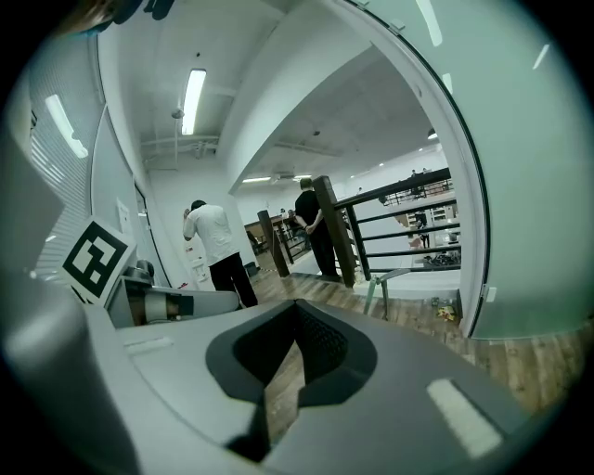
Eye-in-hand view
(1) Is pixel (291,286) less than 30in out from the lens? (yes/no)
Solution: No.
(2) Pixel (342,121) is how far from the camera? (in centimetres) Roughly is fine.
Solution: Maybe 358cm.
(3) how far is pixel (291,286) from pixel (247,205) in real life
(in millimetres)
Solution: Close to 4327mm.
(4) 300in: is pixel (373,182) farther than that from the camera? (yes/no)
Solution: No.
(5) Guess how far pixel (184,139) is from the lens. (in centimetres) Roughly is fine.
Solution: 206cm.
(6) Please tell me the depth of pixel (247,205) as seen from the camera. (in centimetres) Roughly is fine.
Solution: It's about 545cm away.
